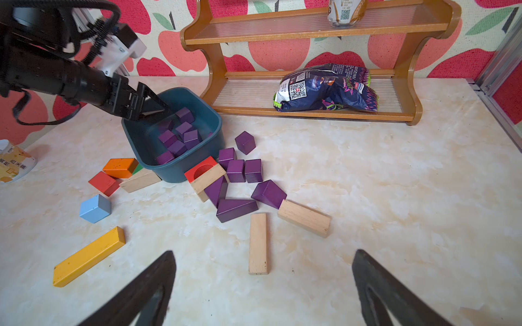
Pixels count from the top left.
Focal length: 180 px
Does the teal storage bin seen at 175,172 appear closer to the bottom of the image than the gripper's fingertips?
No

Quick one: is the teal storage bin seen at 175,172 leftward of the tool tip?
Yes

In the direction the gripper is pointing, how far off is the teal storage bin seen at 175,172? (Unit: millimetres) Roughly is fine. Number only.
221

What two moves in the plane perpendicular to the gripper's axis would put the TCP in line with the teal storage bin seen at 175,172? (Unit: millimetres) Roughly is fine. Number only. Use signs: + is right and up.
(-159, -81)

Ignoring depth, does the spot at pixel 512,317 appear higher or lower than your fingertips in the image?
Lower

